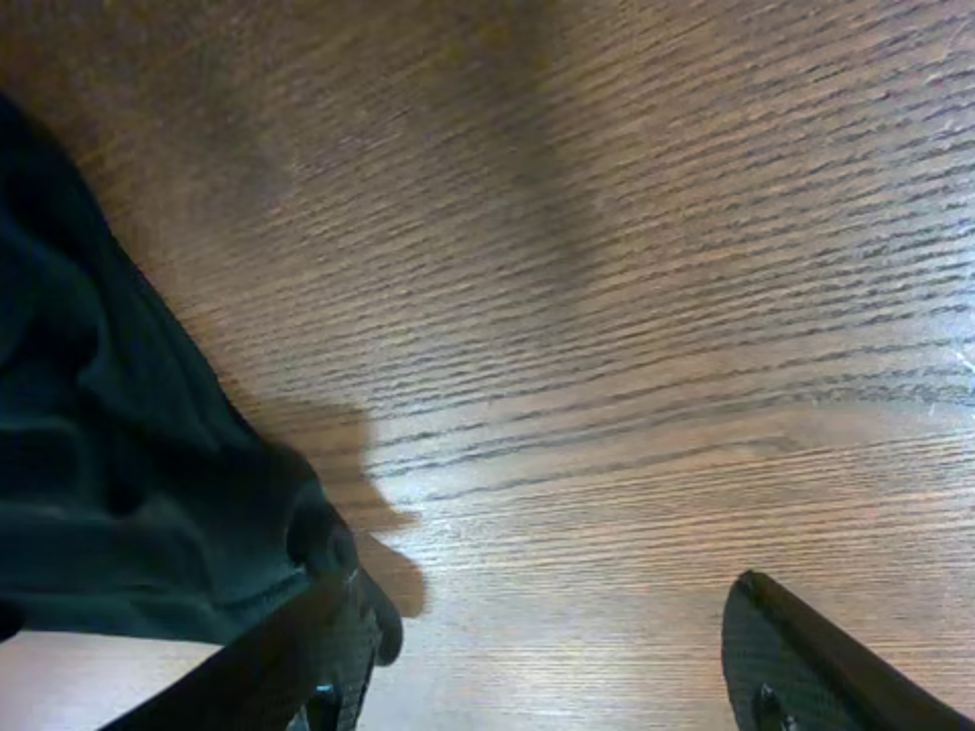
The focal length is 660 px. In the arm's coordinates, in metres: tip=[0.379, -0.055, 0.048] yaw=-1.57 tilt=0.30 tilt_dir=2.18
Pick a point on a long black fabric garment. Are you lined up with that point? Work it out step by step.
Long black fabric garment: pixel (112, 516)
Where the gripper would land: (612, 383)
Offset right in the picture ≈ -0.127 m
Offset up in the picture ≈ -0.050 m
Picture right, in the arm's axes = (cos(yaw), sin(yaw)) = (cos(-1.57), sin(-1.57)) = (0.001, -1.000)
Picture up, in the arm's axes = (-sin(yaw), cos(yaw)) = (1.000, 0.001)
Move = offset right · picture right + offset up · picture up = -0.127 · (0.001, -1.000) + (-0.050) · (1.000, 0.001) = (-0.050, 0.127) m
New position = tip + move = (0.379, -0.055) + (-0.050, 0.127) = (0.329, 0.072) m
Distance to move = √((-0.050)² + 0.127²) = 0.136 m
Lined up (within 0.02 m)? 0.136 ≥ 0.02, so no
